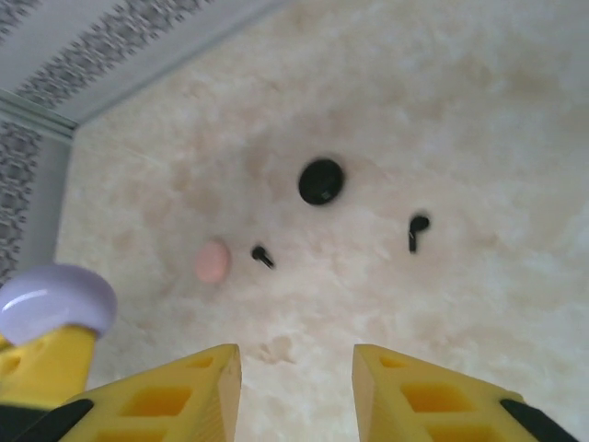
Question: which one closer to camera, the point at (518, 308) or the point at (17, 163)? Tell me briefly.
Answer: The nearer one is the point at (518, 308).

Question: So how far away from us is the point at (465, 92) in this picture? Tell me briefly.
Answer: I'd estimate 12.4 inches.

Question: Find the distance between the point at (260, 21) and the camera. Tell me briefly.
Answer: Somewhere near 19.3 inches.

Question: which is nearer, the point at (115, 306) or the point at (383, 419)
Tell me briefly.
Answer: Should be the point at (383, 419).

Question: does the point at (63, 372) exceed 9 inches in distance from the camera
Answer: No.

